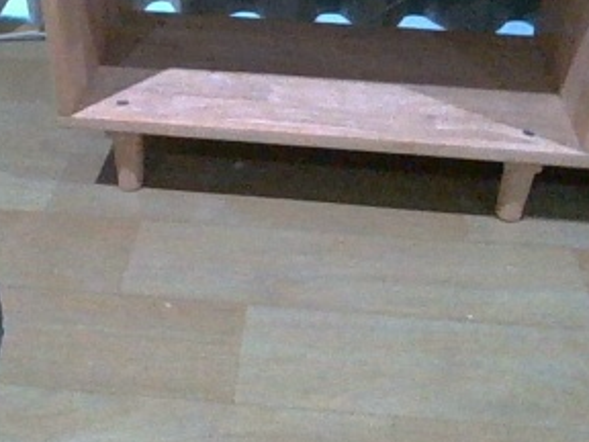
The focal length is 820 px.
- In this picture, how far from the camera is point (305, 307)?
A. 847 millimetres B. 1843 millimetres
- A.
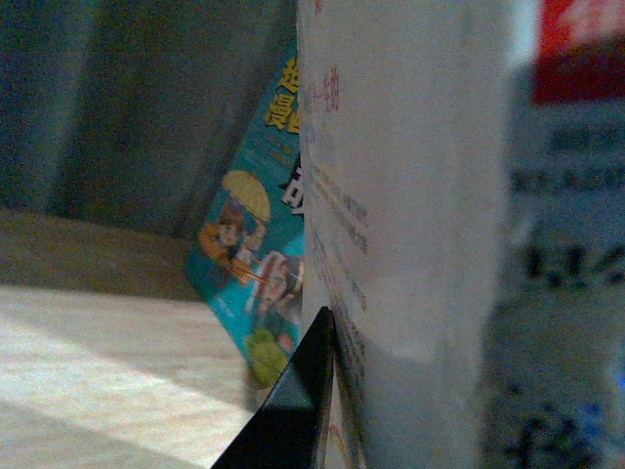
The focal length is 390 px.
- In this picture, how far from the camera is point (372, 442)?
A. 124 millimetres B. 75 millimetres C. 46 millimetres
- B.
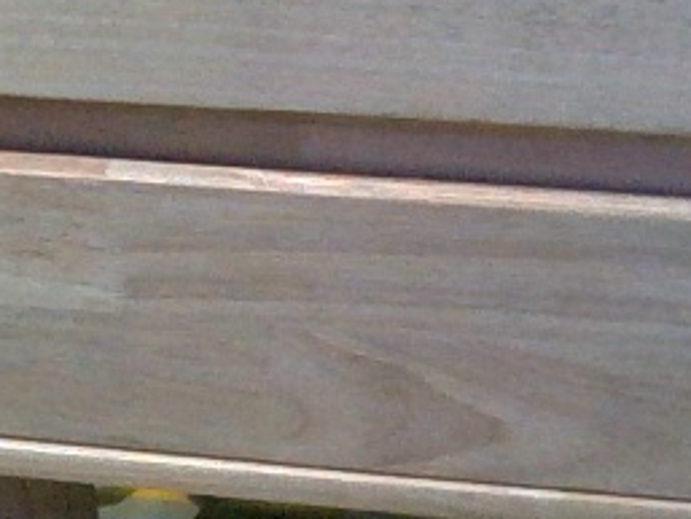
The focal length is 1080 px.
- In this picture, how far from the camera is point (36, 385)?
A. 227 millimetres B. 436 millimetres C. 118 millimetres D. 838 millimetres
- B.
